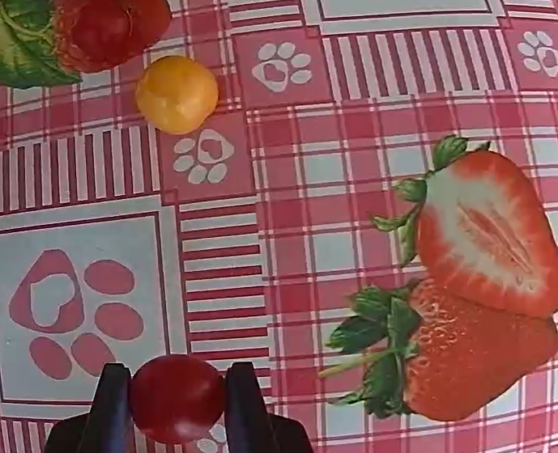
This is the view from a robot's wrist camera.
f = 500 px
Report the point-to-point distance between the table at pixel (390, 91) and the red tomato at pixel (177, 399). Use millimetres. -> roughly 116 millimetres
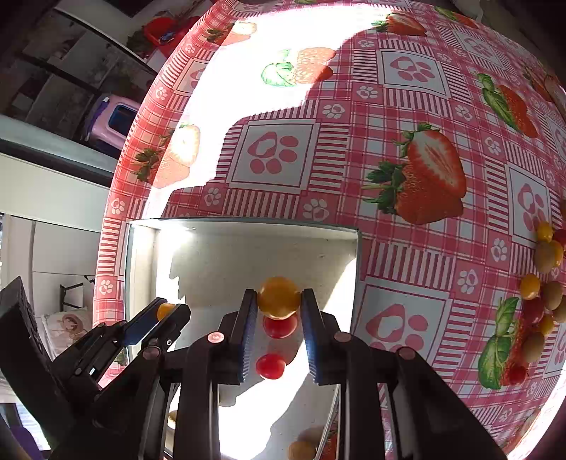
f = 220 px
Report the point-to-point distance between pixel (259, 107) and pixel (392, 79). Use millimetres. -> roughly 139 millimetres
